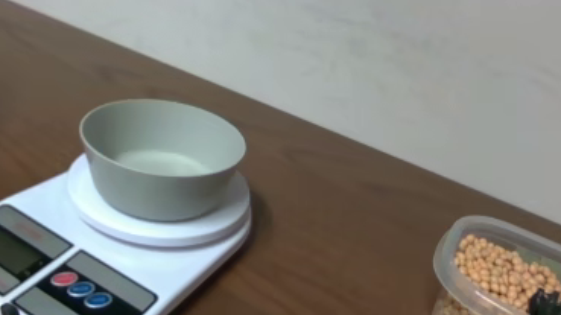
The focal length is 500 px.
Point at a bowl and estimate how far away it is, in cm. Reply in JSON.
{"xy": [163, 149], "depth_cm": 41.5}
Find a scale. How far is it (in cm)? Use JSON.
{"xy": [96, 268], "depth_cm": 32.1}
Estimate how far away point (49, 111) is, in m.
0.540
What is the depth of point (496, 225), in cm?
37.9
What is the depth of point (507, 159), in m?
0.586
